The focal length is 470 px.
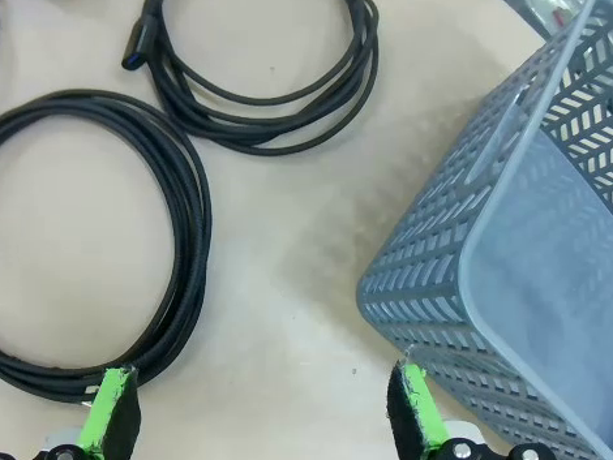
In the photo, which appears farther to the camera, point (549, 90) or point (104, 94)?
point (104, 94)

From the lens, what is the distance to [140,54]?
0.23m

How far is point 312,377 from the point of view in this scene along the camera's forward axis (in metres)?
0.26

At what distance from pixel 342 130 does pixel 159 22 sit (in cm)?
13.0

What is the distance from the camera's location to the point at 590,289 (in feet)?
1.05

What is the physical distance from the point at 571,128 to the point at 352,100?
0.17 metres

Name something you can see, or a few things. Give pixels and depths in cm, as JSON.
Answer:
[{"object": "large coil", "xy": [188, 223], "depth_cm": 24.6}]

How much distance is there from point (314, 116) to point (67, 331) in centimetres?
18.5

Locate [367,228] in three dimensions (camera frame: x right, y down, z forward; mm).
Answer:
(36, -1, 282)

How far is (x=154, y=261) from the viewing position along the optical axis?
24.6 centimetres

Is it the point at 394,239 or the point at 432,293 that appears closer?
the point at 432,293

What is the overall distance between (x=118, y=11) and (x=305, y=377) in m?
0.25

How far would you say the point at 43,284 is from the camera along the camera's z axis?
0.23m

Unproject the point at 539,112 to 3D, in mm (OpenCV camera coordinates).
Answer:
(93, -47, 170)

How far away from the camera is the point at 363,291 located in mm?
258

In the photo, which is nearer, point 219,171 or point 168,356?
point 168,356

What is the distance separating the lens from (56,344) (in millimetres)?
224

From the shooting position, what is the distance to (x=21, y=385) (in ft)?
0.68
